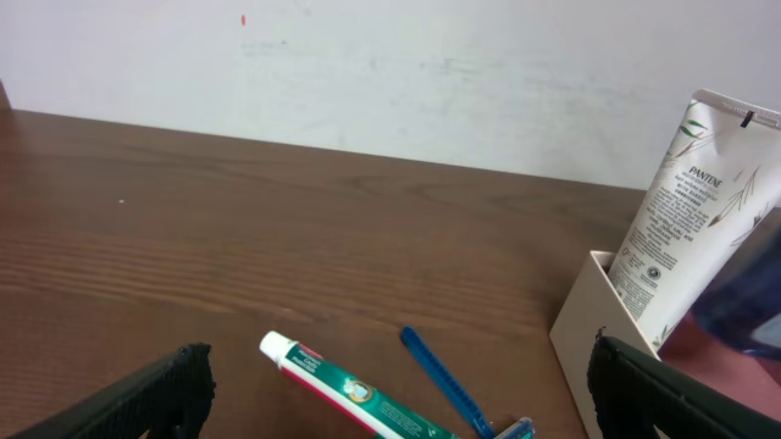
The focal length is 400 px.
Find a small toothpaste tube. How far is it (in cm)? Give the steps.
Pixel: (388, 420)
Opposite edges: (345, 412), (363, 382)
Size in the image = √((363 - 345)² + (412 - 382)²) = 35 px
Real size ≈ 2.1 cm
Distance = focal length × real size / size in the image = 400 × 2.1 / 35 = 24.0 cm
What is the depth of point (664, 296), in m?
0.239
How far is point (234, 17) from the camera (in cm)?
51.4
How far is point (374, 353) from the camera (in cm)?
30.1
